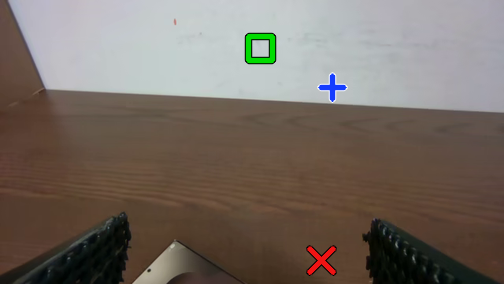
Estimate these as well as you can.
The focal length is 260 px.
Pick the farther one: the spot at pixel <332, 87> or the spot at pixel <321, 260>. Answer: The spot at pixel <332, 87>.
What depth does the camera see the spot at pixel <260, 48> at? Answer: Approx. 0.551 meters.
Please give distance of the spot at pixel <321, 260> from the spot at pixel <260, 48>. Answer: Approx. 0.438 meters.
